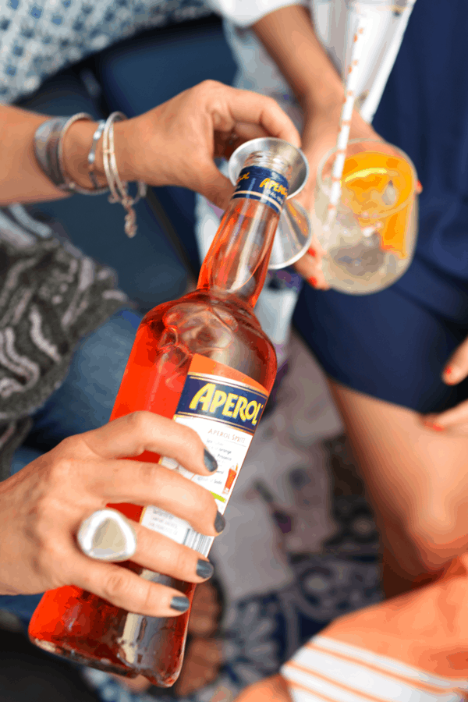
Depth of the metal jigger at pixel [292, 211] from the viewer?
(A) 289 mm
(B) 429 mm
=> B
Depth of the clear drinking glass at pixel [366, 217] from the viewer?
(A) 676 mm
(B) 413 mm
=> B
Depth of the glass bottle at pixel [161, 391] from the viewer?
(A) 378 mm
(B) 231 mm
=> A
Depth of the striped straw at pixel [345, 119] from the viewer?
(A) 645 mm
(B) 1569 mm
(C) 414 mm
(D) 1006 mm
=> C
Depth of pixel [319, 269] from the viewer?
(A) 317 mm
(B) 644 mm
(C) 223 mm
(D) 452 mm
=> D
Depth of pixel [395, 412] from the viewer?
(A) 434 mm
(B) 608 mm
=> B
